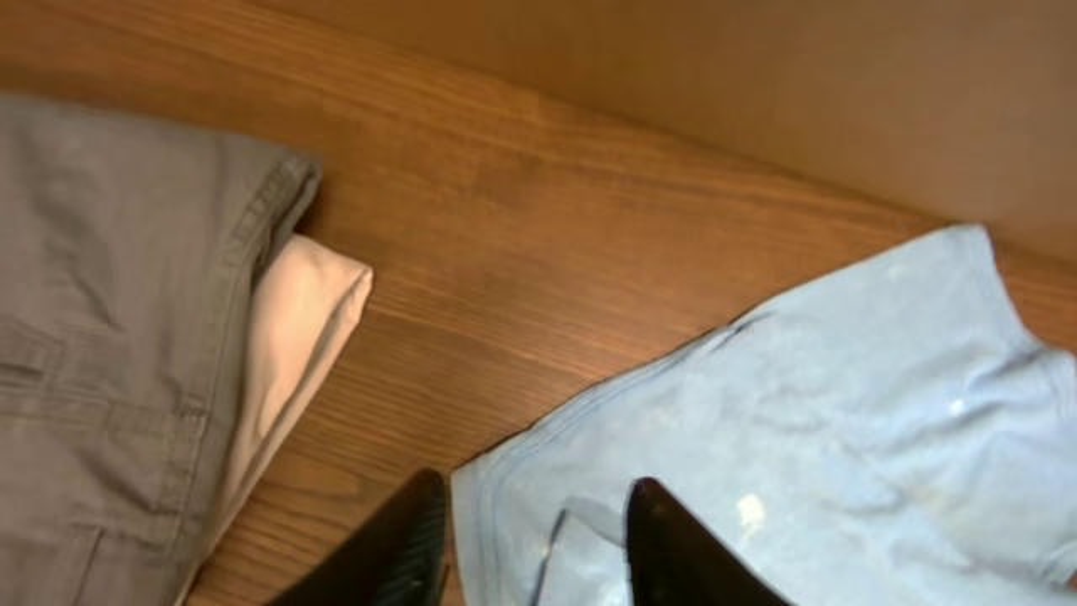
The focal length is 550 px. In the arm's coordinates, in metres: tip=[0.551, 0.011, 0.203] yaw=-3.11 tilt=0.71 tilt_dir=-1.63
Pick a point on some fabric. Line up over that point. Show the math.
Fabric: at (854, 428)
Where the gripper would land: (507, 459)
Gap right in the picture ≈ 0.197 m
Gap up in the picture ≈ 0.017 m
Picture right, in the arm's axes = (cos(yaw), sin(yaw)) = (cos(-3.11), sin(-3.11)) = (-1.000, -0.032)
Picture up, in the arm's axes = (-sin(yaw), cos(yaw)) = (0.032, -1.000)
Move = gap right × picture right + gap up × picture up = 0.197 × (-1.000, -0.032) + 0.017 × (0.032, -1.000) = (-0.196, -0.023) m
Target = tip + move = (0.551, 0.011) + (-0.196, -0.023) = (0.355, -0.012) m
Length of the move = √((-0.196)² + (-0.023)²) = 0.197 m
Lined up already (within 0.02 m)? 0.197 ≥ 0.02, so no
